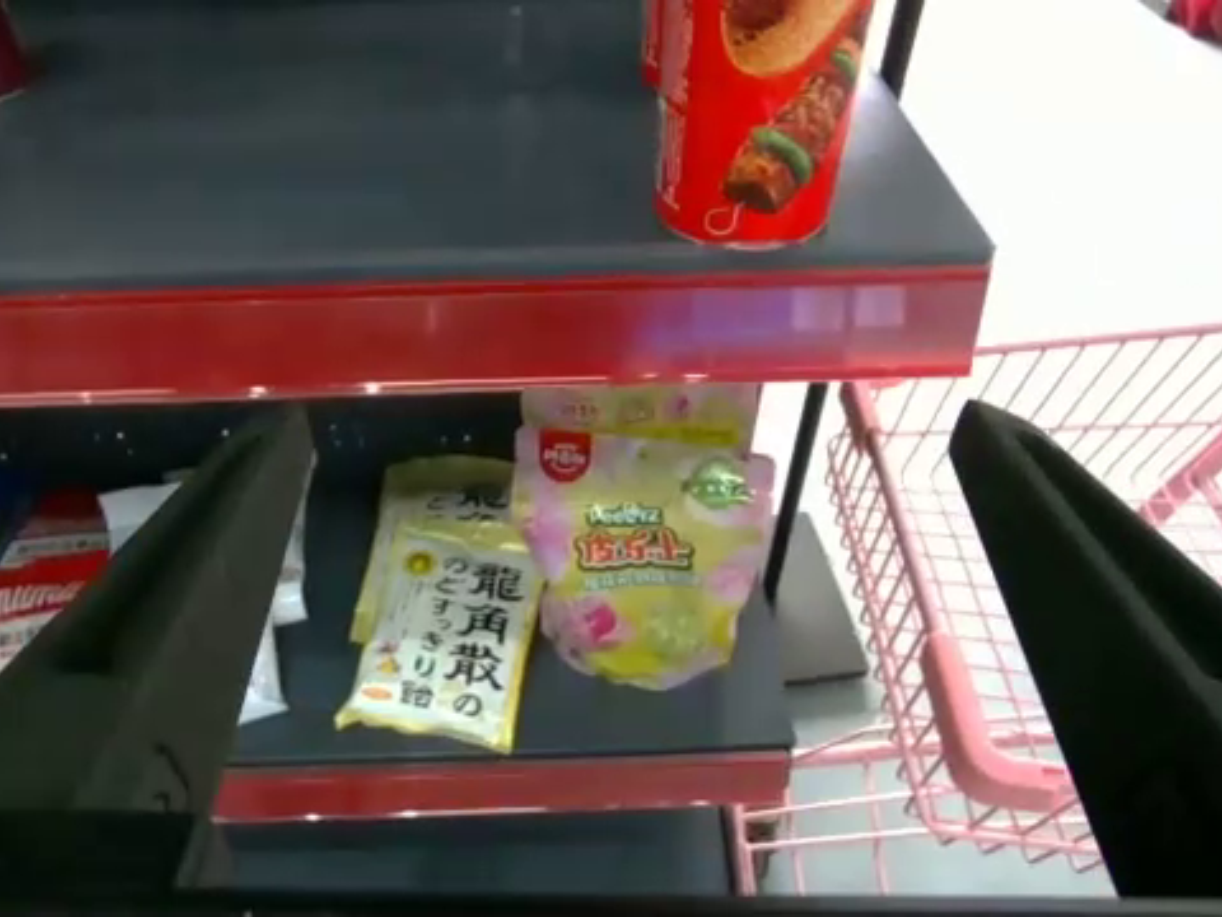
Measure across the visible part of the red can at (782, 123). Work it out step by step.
Real span ≈ 6.1 cm
Endpoints: (660, 123), (849, 123)
Span in the image = 849 - 660 = 189 px
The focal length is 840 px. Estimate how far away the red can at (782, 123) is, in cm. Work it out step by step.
Depth = focal length * real span / span in the image = 840 * 6.1 / 189 = 27.1 cm
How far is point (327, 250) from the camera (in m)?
0.301
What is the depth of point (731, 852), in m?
0.928
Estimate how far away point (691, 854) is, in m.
0.929
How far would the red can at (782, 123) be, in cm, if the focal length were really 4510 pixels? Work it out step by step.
Depth = focal length * real span / span in the image = 4510 * 6.1 / 189 = 145.6 cm
